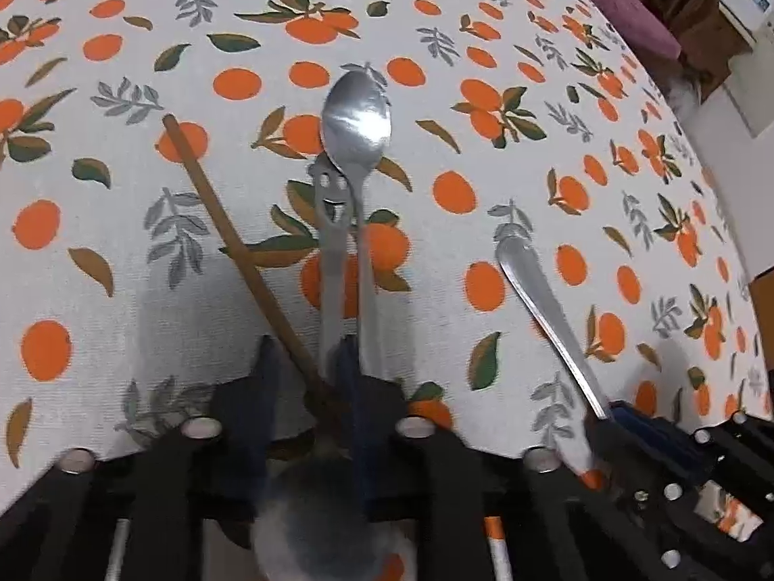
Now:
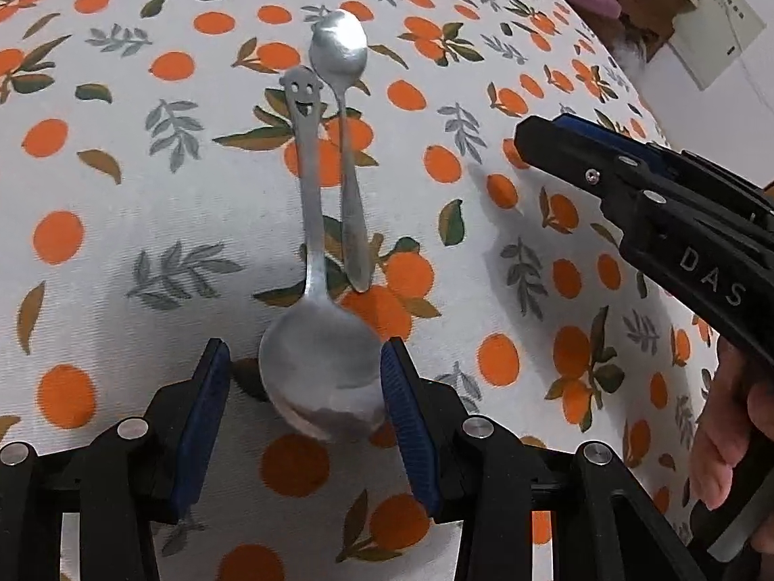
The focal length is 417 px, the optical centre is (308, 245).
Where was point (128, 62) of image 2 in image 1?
[133, 132]
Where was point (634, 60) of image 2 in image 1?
[689, 101]
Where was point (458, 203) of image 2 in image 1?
[496, 336]
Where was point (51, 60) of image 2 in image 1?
[50, 121]
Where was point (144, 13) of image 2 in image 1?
[158, 66]
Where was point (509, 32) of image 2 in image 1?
[575, 98]
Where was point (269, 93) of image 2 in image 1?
[291, 187]
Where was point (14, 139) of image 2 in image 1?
[5, 220]
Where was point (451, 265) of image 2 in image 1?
[474, 412]
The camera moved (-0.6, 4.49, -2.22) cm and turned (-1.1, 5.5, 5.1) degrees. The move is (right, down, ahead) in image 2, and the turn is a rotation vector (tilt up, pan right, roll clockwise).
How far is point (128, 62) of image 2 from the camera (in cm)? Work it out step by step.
Same point in image 1: (133, 132)
Lens distortion: too large to triangulate
Depth ≈ 17.2 cm
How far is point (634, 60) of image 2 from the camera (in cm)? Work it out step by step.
Same point in image 1: (689, 101)
Lens distortion: too large to triangulate
Depth ≈ 112.8 cm
